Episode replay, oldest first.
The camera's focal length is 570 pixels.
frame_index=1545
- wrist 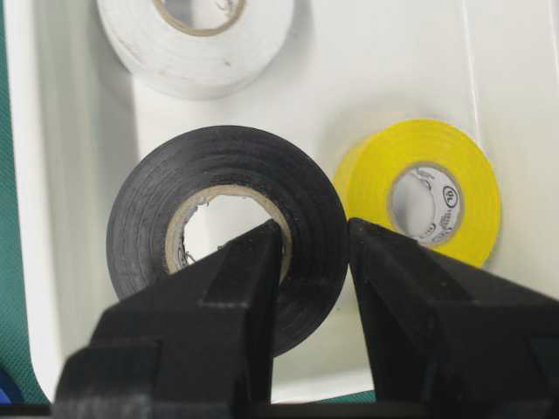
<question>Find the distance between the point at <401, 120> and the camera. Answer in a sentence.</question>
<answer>In camera coordinates, the point at <401, 120> has a depth of 266 mm.</answer>
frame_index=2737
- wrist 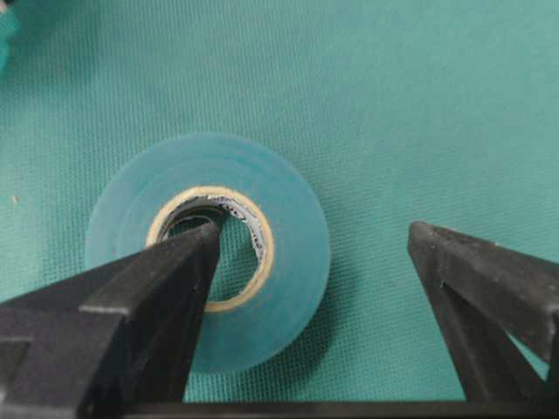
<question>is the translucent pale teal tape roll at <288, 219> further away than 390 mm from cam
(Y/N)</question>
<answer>N</answer>
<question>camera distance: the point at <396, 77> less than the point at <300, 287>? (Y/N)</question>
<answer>N</answer>
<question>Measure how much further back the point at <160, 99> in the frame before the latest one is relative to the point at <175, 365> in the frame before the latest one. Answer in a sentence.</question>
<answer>The front-to-back separation from the point at <175, 365> in the frame before the latest one back to the point at <160, 99> in the frame before the latest one is 157 mm.</answer>
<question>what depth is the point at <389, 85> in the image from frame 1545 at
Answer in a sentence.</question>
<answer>Seen from the camera, the point at <389, 85> in the image from frame 1545 lies at a depth of 265 mm.</answer>
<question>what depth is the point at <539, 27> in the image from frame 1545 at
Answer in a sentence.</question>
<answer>The estimated depth of the point at <539, 27> in the image from frame 1545 from the camera is 263 mm.</answer>
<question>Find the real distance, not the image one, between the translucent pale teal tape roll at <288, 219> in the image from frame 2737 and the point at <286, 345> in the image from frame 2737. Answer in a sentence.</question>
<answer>The distance of the translucent pale teal tape roll at <288, 219> in the image from frame 2737 from the point at <286, 345> in the image from frame 2737 is about 37 mm.</answer>
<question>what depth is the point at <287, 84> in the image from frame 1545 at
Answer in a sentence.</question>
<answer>From where the picture was taken, the point at <287, 84> in the image from frame 1545 is about 251 mm away.</answer>
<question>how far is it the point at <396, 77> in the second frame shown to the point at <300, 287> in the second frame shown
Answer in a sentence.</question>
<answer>Going straight from the point at <396, 77> in the second frame shown to the point at <300, 287> in the second frame shown covers 89 mm.</answer>
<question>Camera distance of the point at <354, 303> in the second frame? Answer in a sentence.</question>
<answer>The depth of the point at <354, 303> in the second frame is 185 mm.</answer>
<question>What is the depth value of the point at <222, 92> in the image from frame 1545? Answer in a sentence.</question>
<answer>The point at <222, 92> in the image from frame 1545 sits 235 mm from the camera.</answer>
